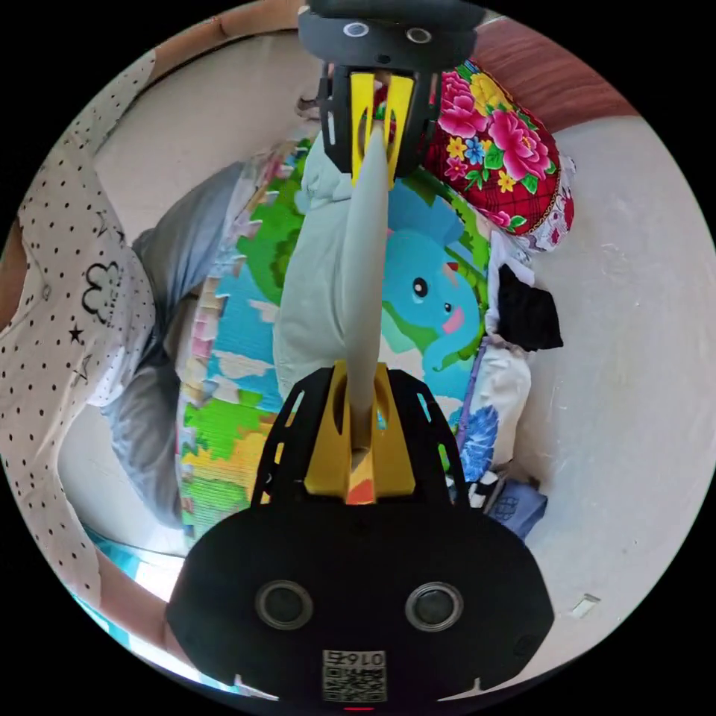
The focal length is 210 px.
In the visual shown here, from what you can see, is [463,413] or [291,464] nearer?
[291,464]

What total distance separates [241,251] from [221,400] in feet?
1.051

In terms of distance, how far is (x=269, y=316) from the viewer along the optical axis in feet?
1.337

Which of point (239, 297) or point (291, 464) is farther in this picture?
point (239, 297)

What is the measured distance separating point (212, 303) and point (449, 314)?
64.6 cm

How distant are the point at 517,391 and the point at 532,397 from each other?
23.0 cm

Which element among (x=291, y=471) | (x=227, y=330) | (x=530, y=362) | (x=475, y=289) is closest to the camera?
(x=291, y=471)

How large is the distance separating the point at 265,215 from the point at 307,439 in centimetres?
51.8

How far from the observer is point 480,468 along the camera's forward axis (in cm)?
56.4

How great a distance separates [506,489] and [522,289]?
31.81 inches

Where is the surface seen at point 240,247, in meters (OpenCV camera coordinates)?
(-0.261, -0.254, 0.371)

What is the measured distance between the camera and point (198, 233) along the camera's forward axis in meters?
0.375

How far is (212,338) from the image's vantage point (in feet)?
1.206

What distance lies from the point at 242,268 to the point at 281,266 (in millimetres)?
85

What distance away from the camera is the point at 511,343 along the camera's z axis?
0.661 metres

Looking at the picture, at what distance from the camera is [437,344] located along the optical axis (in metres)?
0.605

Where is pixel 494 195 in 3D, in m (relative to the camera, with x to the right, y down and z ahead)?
(0.517, -0.648, 0.544)

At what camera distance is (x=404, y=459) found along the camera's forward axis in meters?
0.067

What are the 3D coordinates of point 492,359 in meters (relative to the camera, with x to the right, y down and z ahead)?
(0.433, -0.017, 0.606)

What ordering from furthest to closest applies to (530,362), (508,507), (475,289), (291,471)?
1. (530,362)
2. (475,289)
3. (508,507)
4. (291,471)

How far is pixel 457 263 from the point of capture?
2.027 ft

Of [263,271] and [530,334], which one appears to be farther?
[530,334]

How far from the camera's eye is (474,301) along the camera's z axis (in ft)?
2.187
